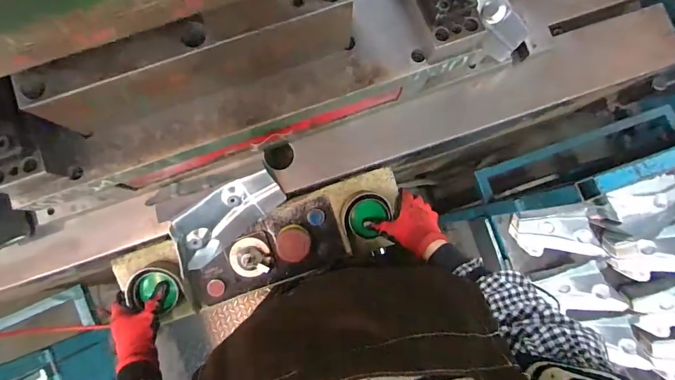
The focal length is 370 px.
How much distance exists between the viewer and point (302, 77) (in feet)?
1.652

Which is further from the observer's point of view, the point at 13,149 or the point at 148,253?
the point at 148,253

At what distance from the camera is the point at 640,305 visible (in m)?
0.981

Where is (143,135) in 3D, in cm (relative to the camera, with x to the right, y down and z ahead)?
(-25.9, -7.3, 49.9)

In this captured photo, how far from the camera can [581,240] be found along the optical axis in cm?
96.9

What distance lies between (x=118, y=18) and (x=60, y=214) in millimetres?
468

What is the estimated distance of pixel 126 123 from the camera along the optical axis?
0.492 meters

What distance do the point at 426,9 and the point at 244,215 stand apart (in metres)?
0.412

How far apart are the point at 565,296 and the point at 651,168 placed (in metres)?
0.419

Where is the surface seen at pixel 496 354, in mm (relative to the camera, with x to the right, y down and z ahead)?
(112, 115, 263)

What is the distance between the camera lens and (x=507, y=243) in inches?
40.96

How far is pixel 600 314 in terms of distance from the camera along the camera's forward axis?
0.945 m

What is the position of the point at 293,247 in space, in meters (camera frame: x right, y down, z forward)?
(-0.072, 0.093, 0.605)

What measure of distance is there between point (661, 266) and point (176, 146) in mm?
1170

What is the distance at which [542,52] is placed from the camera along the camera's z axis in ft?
2.082

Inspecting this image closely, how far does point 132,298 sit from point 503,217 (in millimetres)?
910

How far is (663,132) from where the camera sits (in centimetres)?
114.9

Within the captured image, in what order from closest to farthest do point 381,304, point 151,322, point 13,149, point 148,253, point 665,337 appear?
point 381,304 < point 13,149 < point 151,322 < point 148,253 < point 665,337

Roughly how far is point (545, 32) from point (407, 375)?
65.1 centimetres

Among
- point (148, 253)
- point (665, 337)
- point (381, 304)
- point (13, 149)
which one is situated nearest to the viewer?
point (381, 304)

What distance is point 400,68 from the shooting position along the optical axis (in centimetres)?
51.2

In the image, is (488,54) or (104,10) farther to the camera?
(488,54)

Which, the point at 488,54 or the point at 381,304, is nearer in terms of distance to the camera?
the point at 381,304
